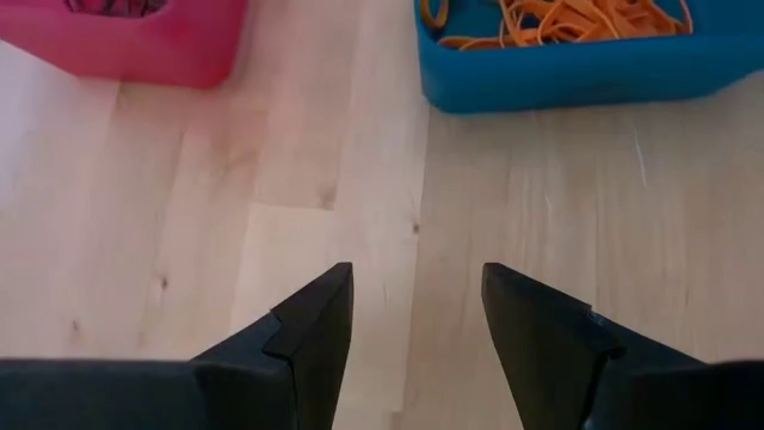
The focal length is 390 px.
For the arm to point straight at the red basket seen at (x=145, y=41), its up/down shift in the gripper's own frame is 72mm up.
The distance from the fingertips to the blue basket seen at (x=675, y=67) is 167mm.
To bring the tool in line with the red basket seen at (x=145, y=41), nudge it left.
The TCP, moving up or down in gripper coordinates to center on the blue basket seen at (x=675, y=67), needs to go 61mm up.
